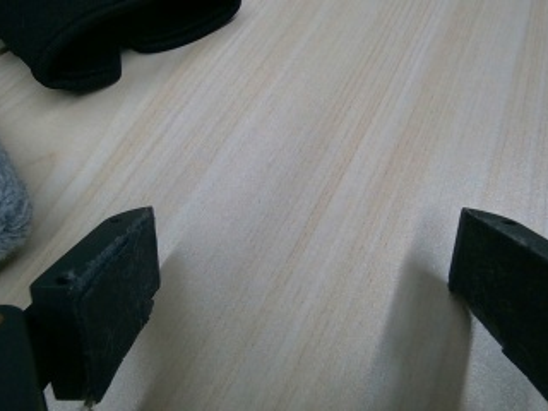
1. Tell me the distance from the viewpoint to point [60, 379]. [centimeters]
6.0 cm.
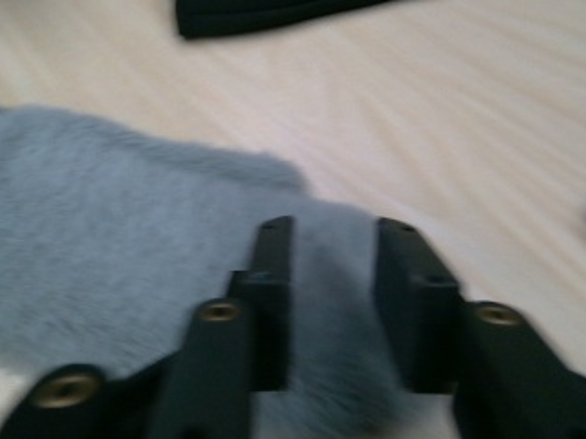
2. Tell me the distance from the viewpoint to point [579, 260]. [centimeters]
14.7 cm.
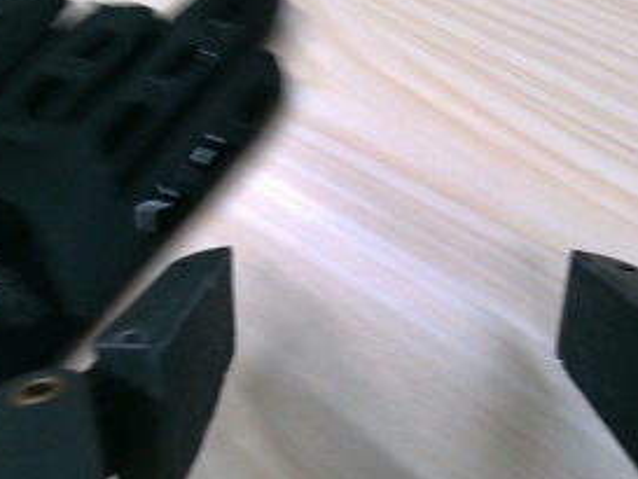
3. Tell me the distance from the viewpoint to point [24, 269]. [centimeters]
12.1 cm.
